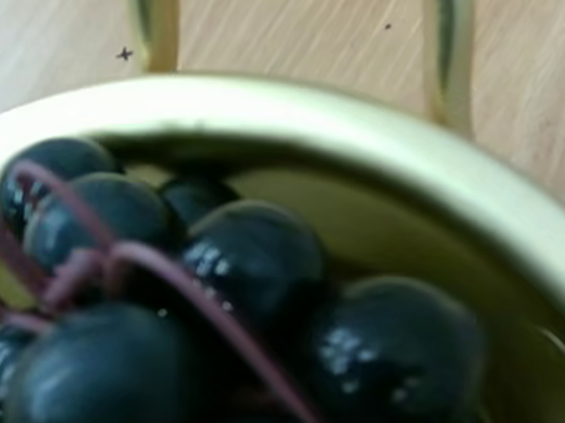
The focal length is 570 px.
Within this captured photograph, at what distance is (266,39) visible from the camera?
6.89 inches

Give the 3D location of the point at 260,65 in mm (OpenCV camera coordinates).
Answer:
(-6, -43, 173)

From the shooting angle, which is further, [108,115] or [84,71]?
[84,71]

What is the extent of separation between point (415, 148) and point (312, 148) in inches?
0.60

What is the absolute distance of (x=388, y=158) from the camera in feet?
0.270

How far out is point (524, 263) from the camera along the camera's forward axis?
7.6 centimetres

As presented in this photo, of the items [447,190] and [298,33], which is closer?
[447,190]

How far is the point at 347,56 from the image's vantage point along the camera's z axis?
0.554 feet

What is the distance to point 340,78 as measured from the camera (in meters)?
0.167

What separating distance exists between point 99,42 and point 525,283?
0.508 ft

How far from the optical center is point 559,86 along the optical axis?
6.11 inches

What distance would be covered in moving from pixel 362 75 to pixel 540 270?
0.338 feet

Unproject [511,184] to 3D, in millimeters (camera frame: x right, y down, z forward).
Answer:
(31, -4, 77)

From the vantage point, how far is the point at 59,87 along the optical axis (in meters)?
0.184

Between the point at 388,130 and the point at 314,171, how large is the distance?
0.013 meters

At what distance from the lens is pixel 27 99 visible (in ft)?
0.606

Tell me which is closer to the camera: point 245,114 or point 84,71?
point 245,114
